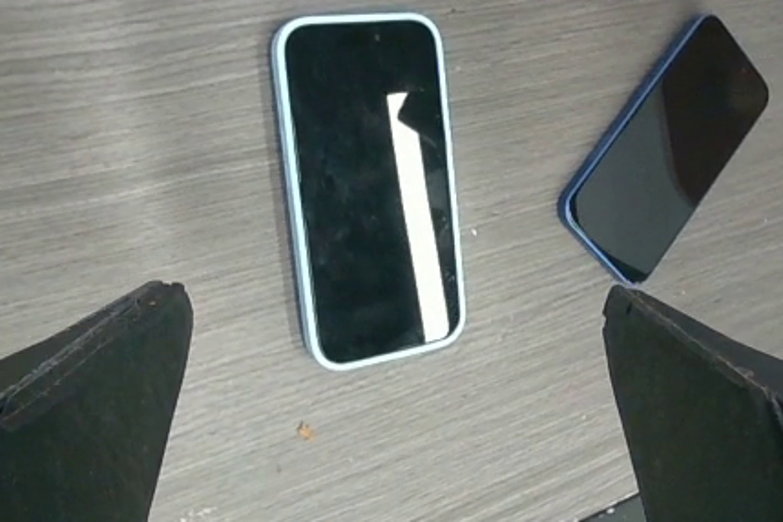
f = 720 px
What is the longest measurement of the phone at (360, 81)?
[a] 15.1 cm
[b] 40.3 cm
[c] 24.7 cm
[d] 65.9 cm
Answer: [a]
